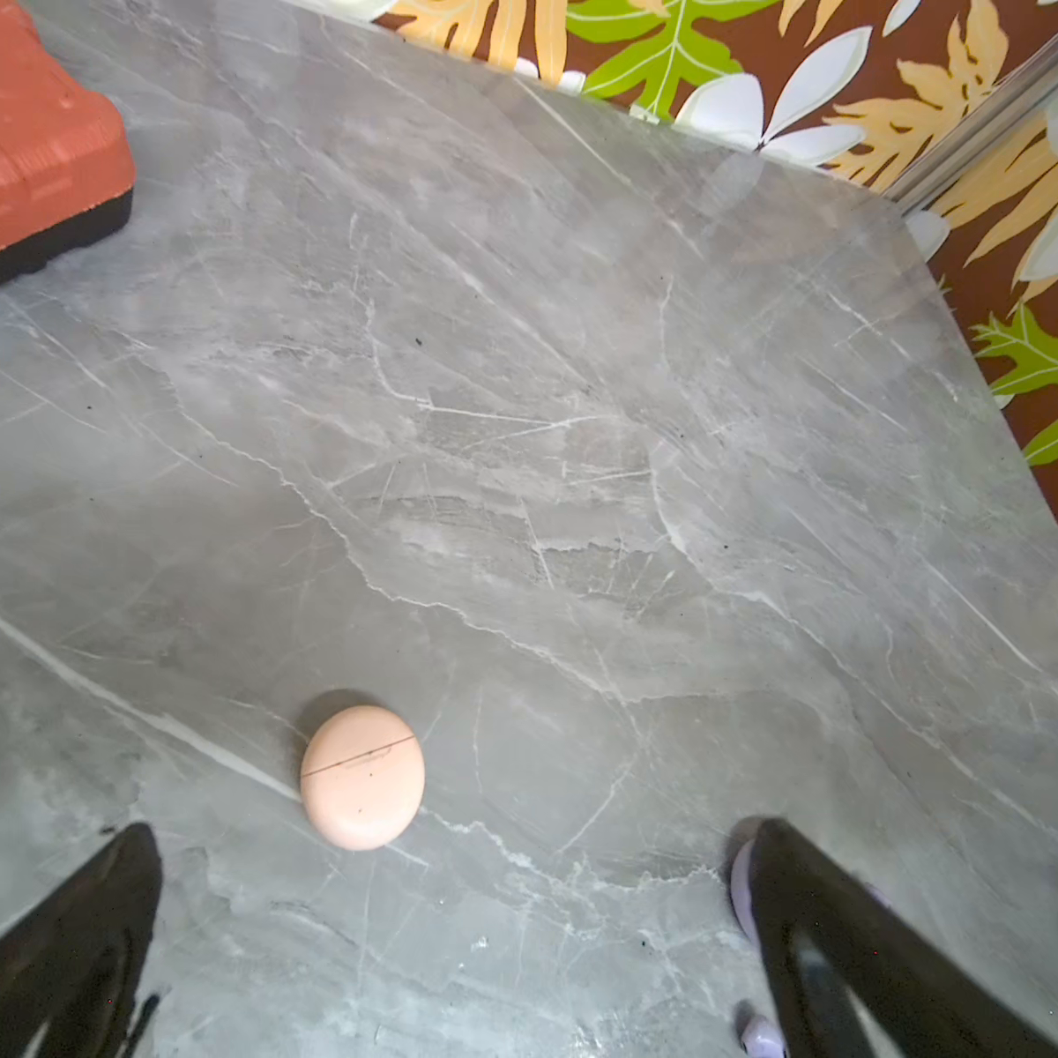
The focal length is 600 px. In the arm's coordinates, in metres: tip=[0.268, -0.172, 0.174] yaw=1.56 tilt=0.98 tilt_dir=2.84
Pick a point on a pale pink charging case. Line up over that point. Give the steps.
Pale pink charging case: at (364, 765)
Spot straight below the gripper: (290, 844)
Error right in the image: about 0.023 m
Error up in the image: about 0.026 m
Image right, in the arm's axes = (cos(yaw), sin(yaw)) = (cos(1.56), sin(1.56)) = (0.011, 1.000)
Image up, in the arm's axes = (-sin(yaw), cos(yaw)) = (-1.000, 0.011)
Move = error right * image right + error up * image up = 0.023 * (0.011, 1.000) + 0.026 * (-1.000, 0.011) = (-0.026, 0.023) m
Target = tip + move = (0.268, -0.172) + (-0.026, 0.023) = (0.242, -0.149) m
Length of the move = sqrt((-0.026)^2 + 0.023^2) = 0.035 m
Lined up already (within 0.02 m)? 0.035 >= 0.02, so no
